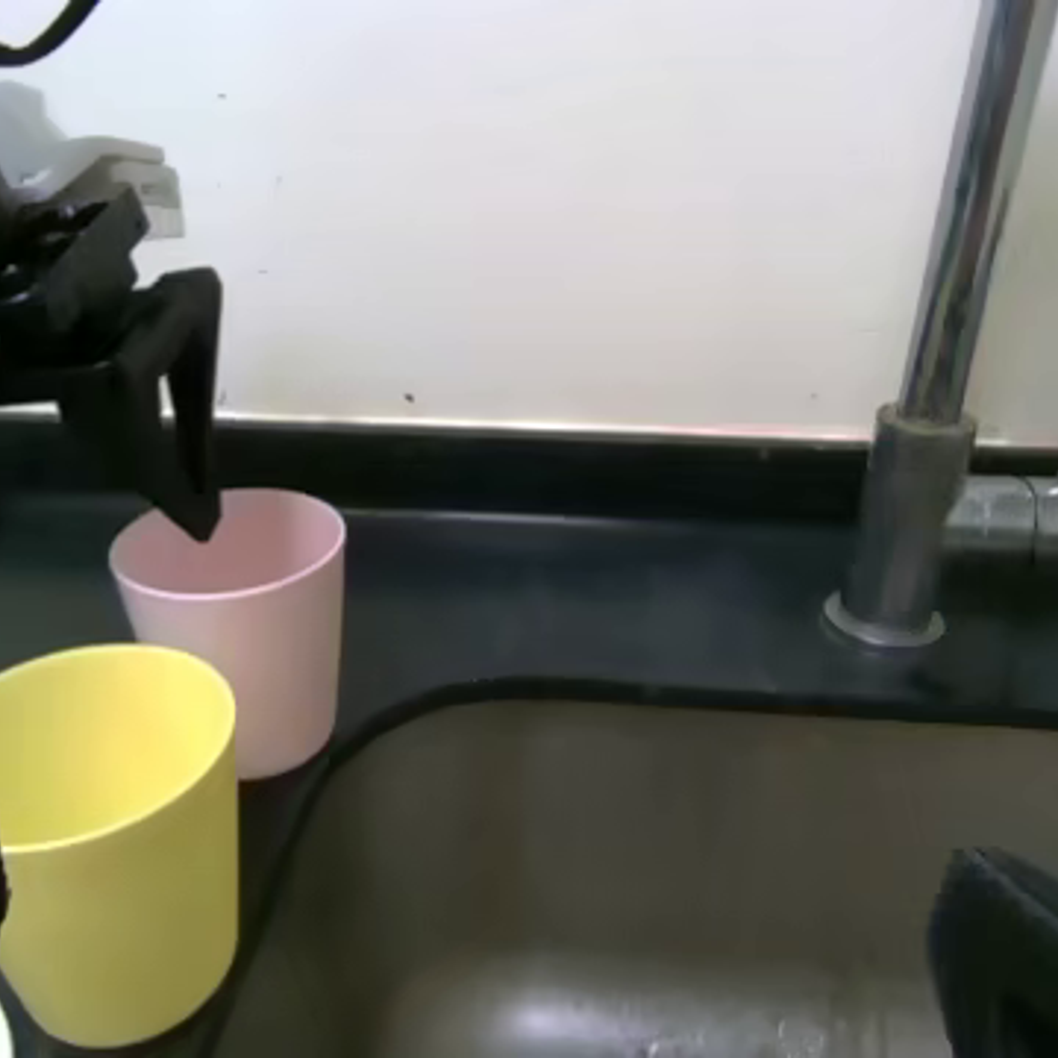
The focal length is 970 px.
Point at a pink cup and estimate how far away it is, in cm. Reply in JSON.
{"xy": [230, 601], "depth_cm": 29.3}
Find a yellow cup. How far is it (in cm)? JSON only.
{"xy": [80, 745], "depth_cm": 26.7}
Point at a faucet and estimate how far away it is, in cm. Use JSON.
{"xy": [936, 509], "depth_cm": 37.3}
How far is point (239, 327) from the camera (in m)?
0.494
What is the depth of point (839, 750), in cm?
37.1
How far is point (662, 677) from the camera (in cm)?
38.3
